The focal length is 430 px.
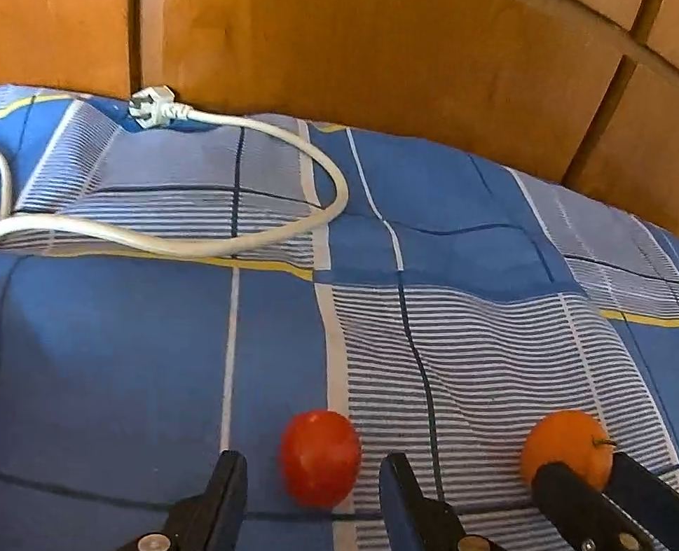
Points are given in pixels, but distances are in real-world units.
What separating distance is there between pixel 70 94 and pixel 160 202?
0.513ft

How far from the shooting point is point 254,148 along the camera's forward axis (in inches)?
9.61

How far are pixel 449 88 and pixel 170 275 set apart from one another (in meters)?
0.256

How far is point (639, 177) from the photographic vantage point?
0.369m

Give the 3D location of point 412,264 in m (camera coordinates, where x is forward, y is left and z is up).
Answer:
(0.209, -0.035, 0.006)

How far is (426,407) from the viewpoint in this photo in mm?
156

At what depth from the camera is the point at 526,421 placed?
0.160m

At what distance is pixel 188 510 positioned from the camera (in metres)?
0.080

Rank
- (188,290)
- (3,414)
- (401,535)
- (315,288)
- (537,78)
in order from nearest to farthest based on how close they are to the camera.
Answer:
1. (401,535)
2. (3,414)
3. (188,290)
4. (315,288)
5. (537,78)

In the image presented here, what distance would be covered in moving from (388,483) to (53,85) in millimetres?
339

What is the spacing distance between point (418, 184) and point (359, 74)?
101 mm

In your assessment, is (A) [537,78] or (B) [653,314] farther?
(A) [537,78]

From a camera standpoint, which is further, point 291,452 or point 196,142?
point 196,142

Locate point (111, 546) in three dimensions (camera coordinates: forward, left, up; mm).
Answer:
(94, 67, -77)

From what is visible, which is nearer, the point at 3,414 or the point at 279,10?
the point at 3,414

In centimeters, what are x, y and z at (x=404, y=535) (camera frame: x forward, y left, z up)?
(7.8, -1.5, -5.4)

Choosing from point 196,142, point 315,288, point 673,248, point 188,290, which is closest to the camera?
point 188,290

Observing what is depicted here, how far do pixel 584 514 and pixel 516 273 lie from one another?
0.143m

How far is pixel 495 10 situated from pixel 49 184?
0.315 meters

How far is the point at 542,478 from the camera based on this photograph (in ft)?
0.395

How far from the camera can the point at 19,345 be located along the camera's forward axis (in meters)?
0.126

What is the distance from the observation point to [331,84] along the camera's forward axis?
0.973 feet

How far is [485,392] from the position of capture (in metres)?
0.166
